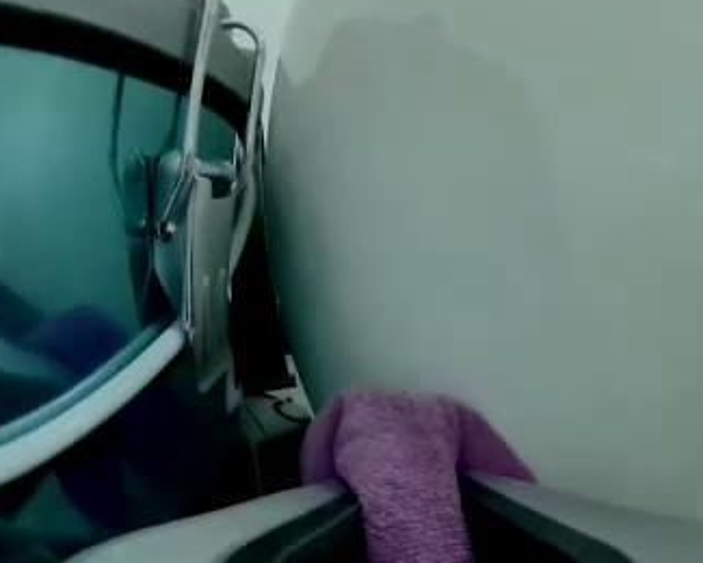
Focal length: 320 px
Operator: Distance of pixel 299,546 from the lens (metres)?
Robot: 0.062 metres
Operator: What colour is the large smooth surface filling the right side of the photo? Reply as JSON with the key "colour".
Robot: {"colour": "pale greenish grey"}
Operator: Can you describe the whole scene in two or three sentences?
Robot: A gripper holds a piece of textured fabric between its two pale jaws, close to a large, smooth, pale surface that fills the right side of the view. On the left is a shiny, rounded, teal-tinted object with a dark rim and a metal wire clasp. The area between them is dark, and a soft shadow falls on the pale surface.
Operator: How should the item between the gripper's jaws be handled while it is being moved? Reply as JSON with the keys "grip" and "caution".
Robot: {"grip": "keep the jaws closed firmly enough that the soft fabric does not slip out", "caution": "keep the loose fabric from snagging on the metal clasp at the left"}
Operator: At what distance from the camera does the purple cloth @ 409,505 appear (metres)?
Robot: 0.077 metres
